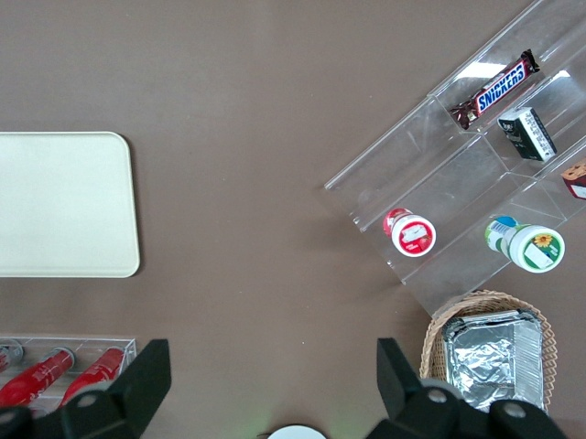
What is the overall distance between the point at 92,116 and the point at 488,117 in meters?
0.635

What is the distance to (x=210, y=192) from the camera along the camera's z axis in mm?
622

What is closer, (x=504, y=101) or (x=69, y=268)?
(x=504, y=101)

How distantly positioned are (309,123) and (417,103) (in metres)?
0.173

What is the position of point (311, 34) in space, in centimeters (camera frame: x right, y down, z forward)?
(2.0, -28.3, 56.4)

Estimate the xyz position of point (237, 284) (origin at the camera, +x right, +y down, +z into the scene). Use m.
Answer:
(-0.110, 0.123, 0.656)

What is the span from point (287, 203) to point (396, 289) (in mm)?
247

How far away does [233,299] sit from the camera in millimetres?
662

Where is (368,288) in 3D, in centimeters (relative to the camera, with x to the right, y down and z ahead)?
(12.5, 12.8, 64.7)

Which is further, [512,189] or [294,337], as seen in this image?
[294,337]

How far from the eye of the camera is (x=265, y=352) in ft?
2.239

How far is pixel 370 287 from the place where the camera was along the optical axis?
2.122 ft

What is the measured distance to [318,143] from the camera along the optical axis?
1.968ft

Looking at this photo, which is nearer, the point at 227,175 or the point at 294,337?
the point at 227,175

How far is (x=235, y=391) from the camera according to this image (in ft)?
2.302

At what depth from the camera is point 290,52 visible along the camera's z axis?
1.871ft

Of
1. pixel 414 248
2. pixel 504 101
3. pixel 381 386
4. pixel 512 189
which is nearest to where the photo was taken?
pixel 381 386

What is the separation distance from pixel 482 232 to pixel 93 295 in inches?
26.48

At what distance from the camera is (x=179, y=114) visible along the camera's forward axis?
1.960ft

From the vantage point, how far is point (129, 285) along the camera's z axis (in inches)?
26.11

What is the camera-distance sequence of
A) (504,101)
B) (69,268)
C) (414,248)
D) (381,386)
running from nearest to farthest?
(381,386) < (414,248) < (504,101) < (69,268)

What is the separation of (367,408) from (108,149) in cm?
66.5

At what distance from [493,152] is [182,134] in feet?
1.680
